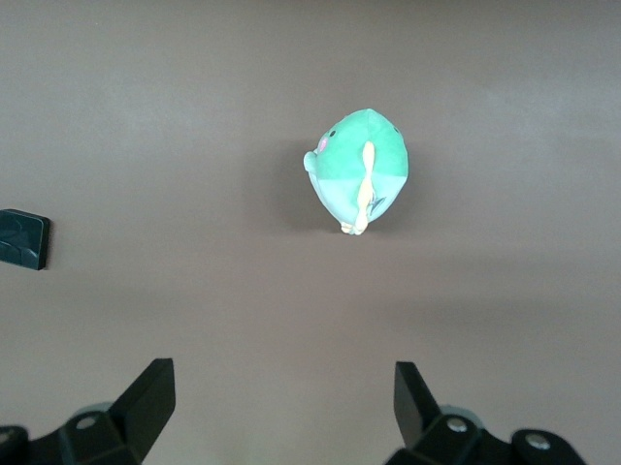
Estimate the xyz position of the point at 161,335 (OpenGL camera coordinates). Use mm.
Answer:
(-250, -169, -618)

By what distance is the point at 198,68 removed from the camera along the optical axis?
54.4cm

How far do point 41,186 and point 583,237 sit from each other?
33.29 inches

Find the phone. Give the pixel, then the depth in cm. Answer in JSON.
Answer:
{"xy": [22, 238], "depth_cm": 58.0}

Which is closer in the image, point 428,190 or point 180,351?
point 428,190

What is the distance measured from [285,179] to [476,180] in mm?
288

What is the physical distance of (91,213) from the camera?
586 mm

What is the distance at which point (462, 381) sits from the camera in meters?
0.620

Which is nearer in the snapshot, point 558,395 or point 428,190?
point 428,190

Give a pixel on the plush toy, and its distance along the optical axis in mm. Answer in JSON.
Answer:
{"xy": [356, 170], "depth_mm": 387}

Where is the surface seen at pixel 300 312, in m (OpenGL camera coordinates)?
(-0.020, -0.127, -0.606)

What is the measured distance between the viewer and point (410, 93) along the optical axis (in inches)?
21.41

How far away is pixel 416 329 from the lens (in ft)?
1.990

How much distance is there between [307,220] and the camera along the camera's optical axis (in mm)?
580

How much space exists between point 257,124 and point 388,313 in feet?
1.173

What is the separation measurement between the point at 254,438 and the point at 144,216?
42.1 centimetres

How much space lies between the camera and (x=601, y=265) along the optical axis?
58.1cm

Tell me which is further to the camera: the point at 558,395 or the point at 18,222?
the point at 558,395

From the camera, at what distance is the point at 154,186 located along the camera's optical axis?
1.889 ft
